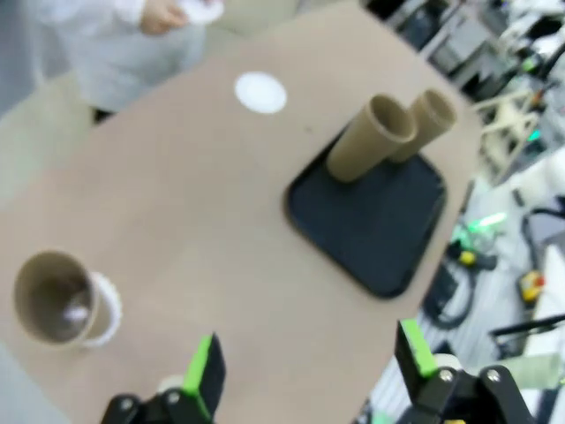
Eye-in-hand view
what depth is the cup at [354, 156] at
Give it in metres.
0.493
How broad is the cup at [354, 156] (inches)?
2.9
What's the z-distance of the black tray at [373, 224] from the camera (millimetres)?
549
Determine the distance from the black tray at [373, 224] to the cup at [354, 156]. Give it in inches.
5.1
